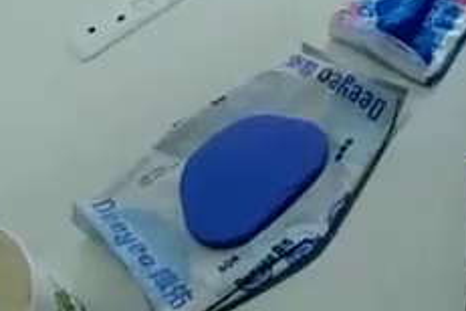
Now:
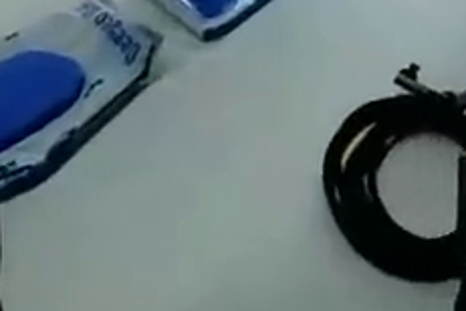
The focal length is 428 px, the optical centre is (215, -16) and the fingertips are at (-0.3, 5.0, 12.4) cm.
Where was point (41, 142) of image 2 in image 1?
[309, 213]
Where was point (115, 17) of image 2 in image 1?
[343, 72]
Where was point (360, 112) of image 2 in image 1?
out of view
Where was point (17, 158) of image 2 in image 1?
[288, 235]
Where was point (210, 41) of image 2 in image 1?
[431, 87]
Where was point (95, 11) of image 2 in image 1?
[314, 67]
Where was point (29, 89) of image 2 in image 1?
[273, 160]
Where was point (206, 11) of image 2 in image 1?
[425, 58]
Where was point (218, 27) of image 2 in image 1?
[436, 73]
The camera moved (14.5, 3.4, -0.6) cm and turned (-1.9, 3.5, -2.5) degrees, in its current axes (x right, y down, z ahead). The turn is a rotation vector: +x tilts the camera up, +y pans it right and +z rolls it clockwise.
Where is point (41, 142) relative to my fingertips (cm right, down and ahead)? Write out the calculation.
Match in image 1: (309, 213)
Lens distortion: too large to triangulate
Estimated depth ≈ 23.9 cm
Right of the camera ≈ -10.9 cm
Down from the camera ≈ 9.9 cm
From the fingertips = (right, down, depth) − fingertips = (-10.9, 9.9, 23.9) − (-0.3, 5.0, 12.4) = (-10.6, 4.9, 11.5) cm
Between the fingers? no
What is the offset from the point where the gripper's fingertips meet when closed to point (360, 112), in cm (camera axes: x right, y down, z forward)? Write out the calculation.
Match in image 1: out of view, so can't triangulate
Estimated depth ≈ 22.6 cm
Right of the camera ≈ 8.2 cm
Down from the camera ≈ 7.3 cm
From the fingertips = (right, down, depth) − fingertips = (8.2, 7.3, 22.6) − (-0.3, 5.0, 12.4) = (8.5, 2.3, 10.2) cm
Between the fingers? no
